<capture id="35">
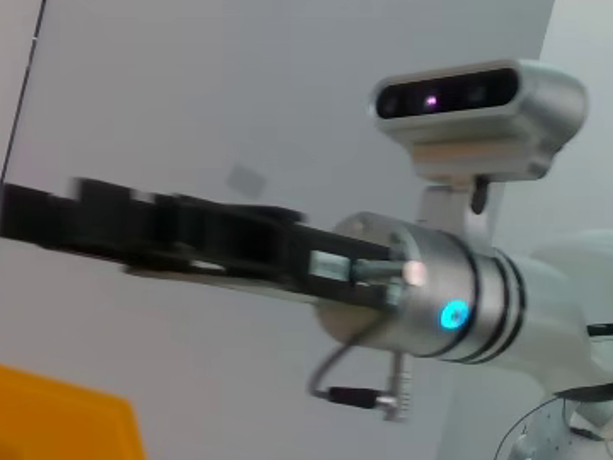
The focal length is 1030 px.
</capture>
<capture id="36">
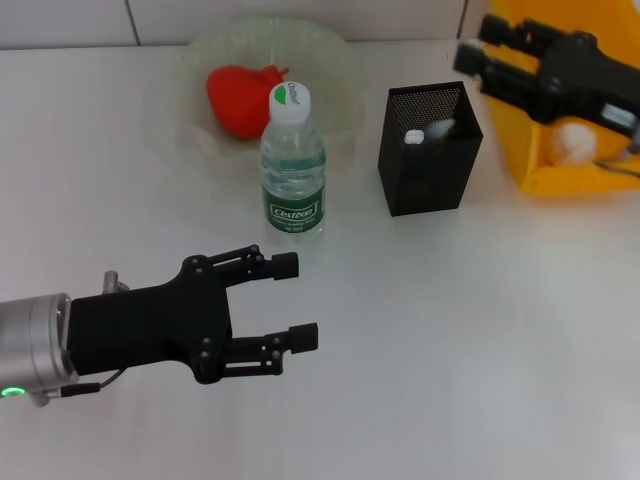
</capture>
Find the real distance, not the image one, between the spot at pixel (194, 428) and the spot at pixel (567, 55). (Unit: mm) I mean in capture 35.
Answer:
1727
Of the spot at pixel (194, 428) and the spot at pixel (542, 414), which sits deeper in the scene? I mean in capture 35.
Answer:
spot at pixel (542, 414)
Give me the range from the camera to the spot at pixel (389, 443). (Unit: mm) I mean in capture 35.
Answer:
828
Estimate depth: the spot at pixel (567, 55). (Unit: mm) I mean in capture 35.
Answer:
2336
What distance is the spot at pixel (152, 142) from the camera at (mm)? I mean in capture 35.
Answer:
852
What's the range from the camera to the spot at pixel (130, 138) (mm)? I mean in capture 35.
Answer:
854
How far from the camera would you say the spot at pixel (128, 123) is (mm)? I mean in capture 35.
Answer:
854
